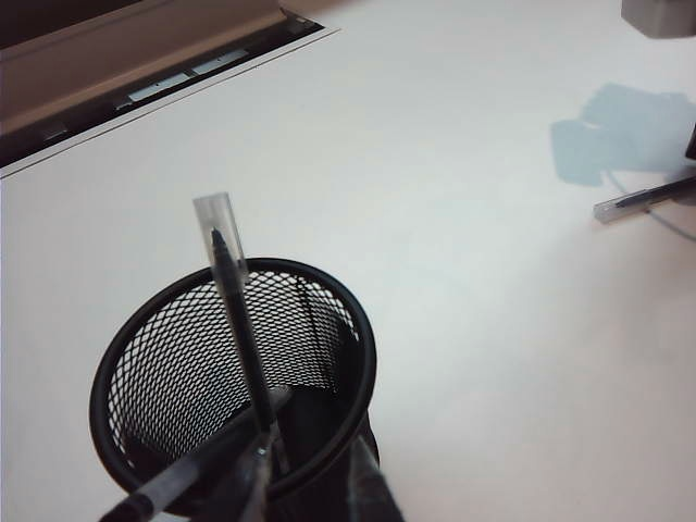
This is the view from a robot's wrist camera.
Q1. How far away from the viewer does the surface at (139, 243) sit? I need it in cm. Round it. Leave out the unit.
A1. 35

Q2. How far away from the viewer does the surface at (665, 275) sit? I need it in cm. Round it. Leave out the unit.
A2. 29

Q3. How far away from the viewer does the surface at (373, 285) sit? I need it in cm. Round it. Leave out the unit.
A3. 30

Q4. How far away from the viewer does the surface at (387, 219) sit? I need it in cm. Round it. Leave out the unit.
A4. 34

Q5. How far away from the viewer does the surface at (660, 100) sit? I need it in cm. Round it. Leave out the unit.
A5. 40

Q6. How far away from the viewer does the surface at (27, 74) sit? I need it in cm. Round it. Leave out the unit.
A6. 47

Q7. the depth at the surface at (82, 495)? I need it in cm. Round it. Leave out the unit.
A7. 23

